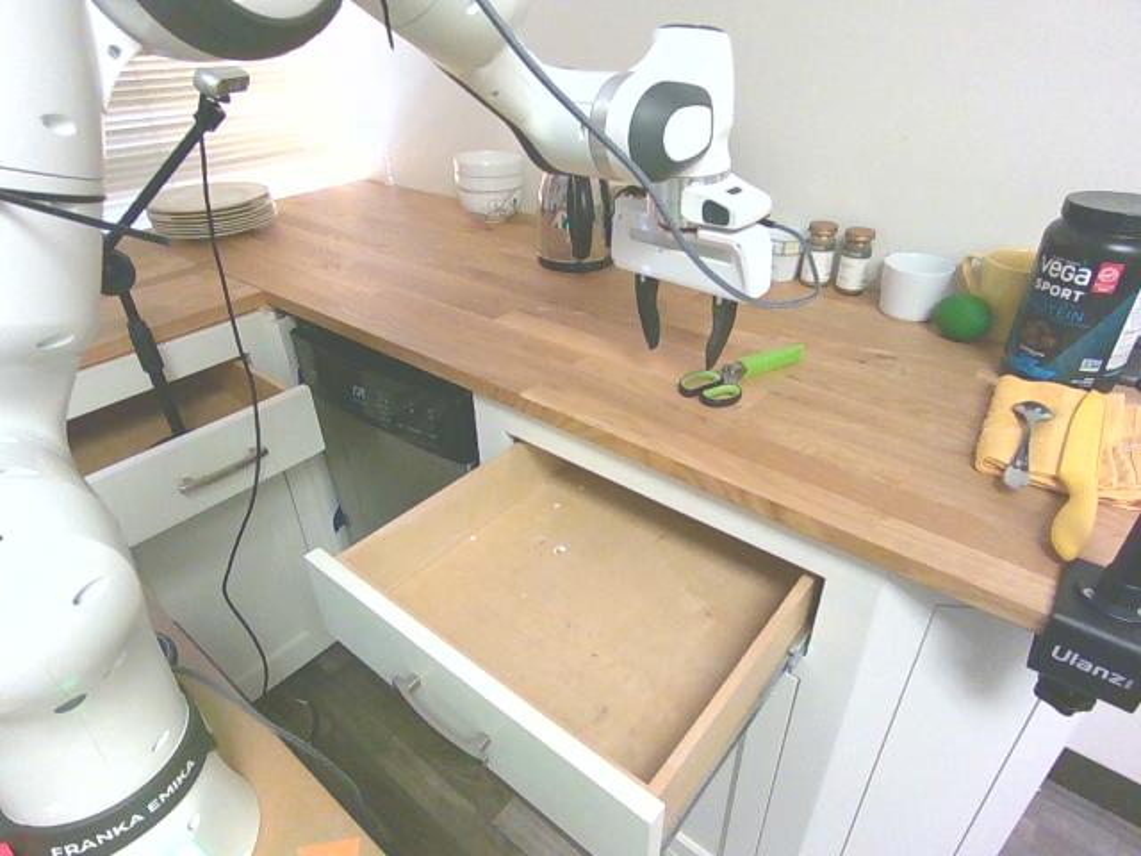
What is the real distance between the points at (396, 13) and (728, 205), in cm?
35.9
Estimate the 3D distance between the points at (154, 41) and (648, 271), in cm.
54.0
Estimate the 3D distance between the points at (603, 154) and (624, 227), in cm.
17.7
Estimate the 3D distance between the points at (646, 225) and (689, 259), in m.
0.066
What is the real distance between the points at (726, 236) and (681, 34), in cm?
18.4
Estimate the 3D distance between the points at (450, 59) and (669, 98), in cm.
19.8
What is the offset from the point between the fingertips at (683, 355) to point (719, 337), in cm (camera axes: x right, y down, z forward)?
3.0, -1.4, -6.1
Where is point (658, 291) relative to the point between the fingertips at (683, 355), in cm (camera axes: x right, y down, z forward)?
-3.2, -7.5, -1.3
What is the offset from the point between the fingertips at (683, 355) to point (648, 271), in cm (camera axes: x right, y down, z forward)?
-4.8, -9.3, -4.0
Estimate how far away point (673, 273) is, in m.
0.764
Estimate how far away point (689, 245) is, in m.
0.735
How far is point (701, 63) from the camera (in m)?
0.616
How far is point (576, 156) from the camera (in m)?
0.637
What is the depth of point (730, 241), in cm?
68.8
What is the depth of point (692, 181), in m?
0.677
